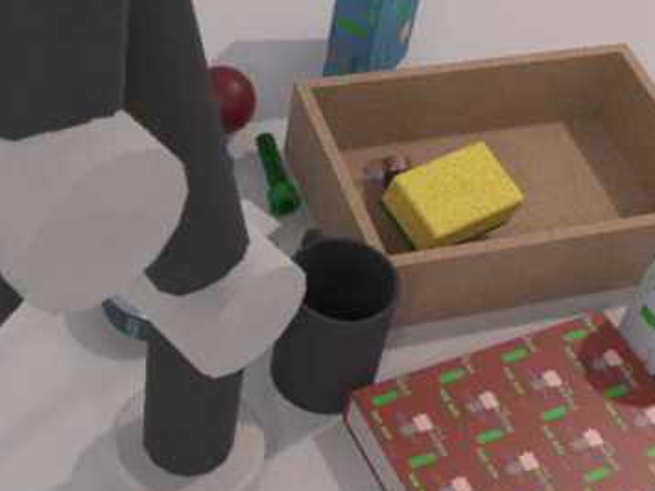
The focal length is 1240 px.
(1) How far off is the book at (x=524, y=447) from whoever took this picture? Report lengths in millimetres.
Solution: 838
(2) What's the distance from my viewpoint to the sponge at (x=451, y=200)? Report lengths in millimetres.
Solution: 946
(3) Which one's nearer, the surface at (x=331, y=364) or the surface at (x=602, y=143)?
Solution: surface at (x=331, y=364)
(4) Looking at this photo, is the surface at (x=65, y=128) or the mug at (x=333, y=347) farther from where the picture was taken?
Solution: mug at (x=333, y=347)
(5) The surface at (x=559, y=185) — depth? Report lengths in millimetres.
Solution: 1061
